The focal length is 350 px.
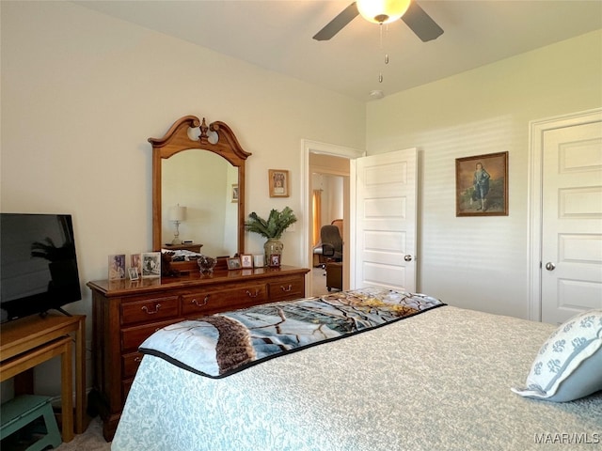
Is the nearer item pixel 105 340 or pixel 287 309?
pixel 287 309

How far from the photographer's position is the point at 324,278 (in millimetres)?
7531

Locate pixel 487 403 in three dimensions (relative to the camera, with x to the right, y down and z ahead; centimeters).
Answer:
(49, 47, 93)

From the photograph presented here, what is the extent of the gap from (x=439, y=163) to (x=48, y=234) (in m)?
3.40

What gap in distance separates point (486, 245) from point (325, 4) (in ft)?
8.21

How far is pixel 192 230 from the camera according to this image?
9.45ft

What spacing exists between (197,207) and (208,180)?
0.25 metres

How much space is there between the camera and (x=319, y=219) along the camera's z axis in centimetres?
958

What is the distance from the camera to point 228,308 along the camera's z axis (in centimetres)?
255

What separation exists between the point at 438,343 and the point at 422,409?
1.76 ft

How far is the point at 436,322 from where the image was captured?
1.65m

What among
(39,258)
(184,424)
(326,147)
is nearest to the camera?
(184,424)

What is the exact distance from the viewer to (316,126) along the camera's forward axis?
150 inches

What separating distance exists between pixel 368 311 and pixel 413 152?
2.44m

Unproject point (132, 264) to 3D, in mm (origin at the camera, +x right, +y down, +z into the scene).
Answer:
(-1195, 276, 2498)

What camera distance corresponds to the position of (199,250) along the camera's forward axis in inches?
114

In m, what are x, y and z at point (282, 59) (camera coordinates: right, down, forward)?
(-0.16, -1.49, 3.17)

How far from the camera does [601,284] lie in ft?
8.86

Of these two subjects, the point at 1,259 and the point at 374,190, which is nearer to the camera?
the point at 1,259

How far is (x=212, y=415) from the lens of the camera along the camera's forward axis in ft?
3.43

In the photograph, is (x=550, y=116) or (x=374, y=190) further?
(x=374, y=190)

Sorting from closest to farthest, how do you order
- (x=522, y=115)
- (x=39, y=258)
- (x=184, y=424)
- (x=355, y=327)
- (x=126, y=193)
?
(x=184, y=424) < (x=355, y=327) < (x=39, y=258) < (x=126, y=193) < (x=522, y=115)

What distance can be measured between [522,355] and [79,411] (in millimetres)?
2333
